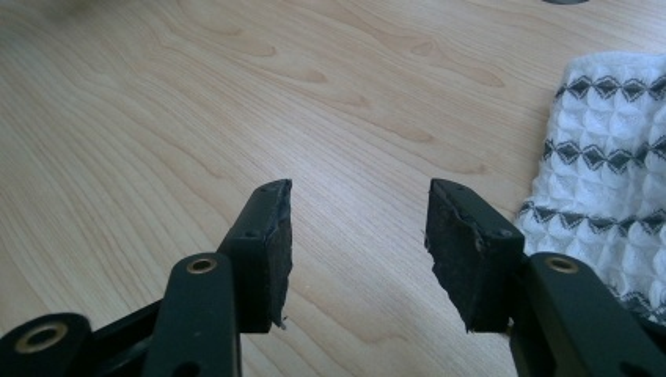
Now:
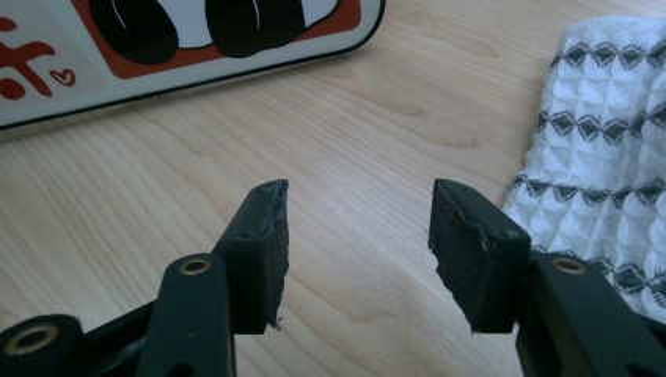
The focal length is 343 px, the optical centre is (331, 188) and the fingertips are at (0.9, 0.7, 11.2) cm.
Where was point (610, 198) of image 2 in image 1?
[615, 227]
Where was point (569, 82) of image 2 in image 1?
[573, 113]
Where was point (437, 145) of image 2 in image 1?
[446, 171]
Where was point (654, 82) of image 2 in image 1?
[655, 115]
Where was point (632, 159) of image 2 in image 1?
[636, 188]
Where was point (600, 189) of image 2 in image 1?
[606, 217]
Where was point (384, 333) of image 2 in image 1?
[393, 356]
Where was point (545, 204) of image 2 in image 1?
[552, 231]
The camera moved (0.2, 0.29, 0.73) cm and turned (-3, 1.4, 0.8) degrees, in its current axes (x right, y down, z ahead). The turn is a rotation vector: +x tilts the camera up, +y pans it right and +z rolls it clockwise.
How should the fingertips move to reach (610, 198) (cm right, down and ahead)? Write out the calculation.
Same point in image 1: (615, 227)
Lens distortion: small
Without the rotation = (615, 227) rotated by (3, -1.4, -0.8) degrees = (600, 205)
Shift in x = 600 - 610 = -10 px
Pixels from centre = 600 - 331 = 269 px
Depth = (focal length * move right - pixels from centre * move ahead) / shift = (343 * 0.2 - 269 * 0.73) / (-10) = (68.6 - 196.37) / (-10) = -127.77 / (-10) = 12.8 cm
Right of the camera = (x - centre x) * depth / focal length = (610 - 331) * 12.8 / 343 = 10.4 cm
Down from the camera = (y - centre y) * depth / focal length = (198 - 188) * 12.8 / 343 = 0.4 cm
From the fingertips = (right, down, depth) - fingertips = (10.4, 0.4, 12.8) - (0.9, 0.7, 11.2) = (9.5, -0.3, 1.6) cm
Between the fingers? no
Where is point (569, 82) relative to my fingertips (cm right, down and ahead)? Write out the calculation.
Same point in image 1: (573, 113)
Lens distortion: small
Without the rotation = (573, 113) rotated by (3, -1.4, -0.8) degrees = (563, 92)
Shift in y = 92 - 82 = 10 px
Pixels from centre = 92 - 188 = -96 px
Depth = (focal length * move down - pixels from centre * move ahead) / shift = (343 * 0.29 - (-96) * 0.73) / 10 = (99.47 - (-70.08)) / 10 = 169.55 / 10 = 17.0 cm
Right of the camera = (x - centre x) * depth / focal length = (569 - 331) * 17.0 / 343 = 11.8 cm
Down from the camera = (y - centre y) * depth / focal length = (82 - 188) * 17.0 / 343 = -5.3 cm
From the fingertips = (right, down, depth) - fingertips = (11.8, -5.3, 17.0) - (0.9, 0.7, 11.2) = (10.9, -6.0, 5.8) cm
Between the fingers? no
